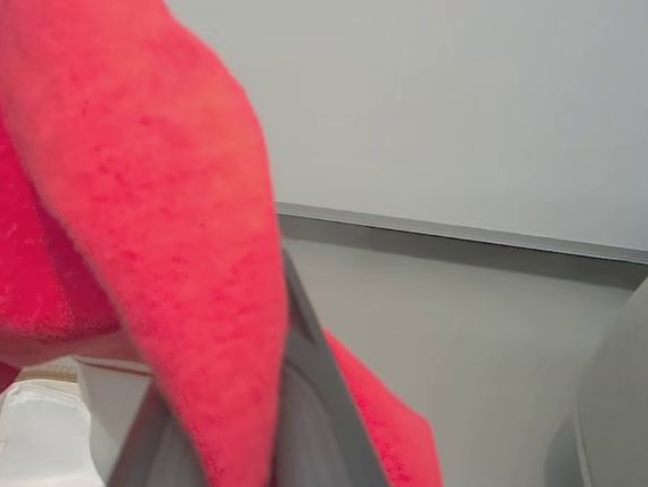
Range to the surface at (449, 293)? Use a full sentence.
The image puts the surface at (449, 293) at a depth of 0.761 meters.
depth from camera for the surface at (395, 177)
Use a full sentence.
The range from the camera to the surface at (395, 177) is 0.707 meters.
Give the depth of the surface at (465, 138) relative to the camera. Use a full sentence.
The surface at (465, 138) sits 0.659 meters from the camera.
